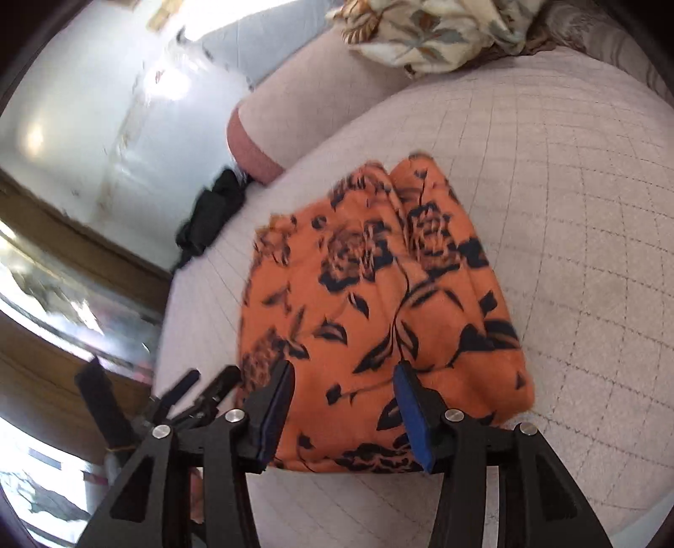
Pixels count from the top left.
1. the depth at the surface at x=337, y=235? In mm, please. Digits only.
214
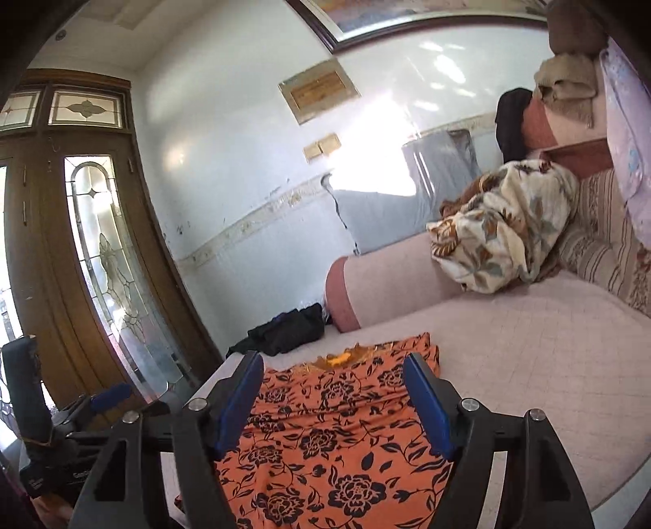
2. the depth at the surface at x=207, y=371? In mm, please. Digits only.
1186
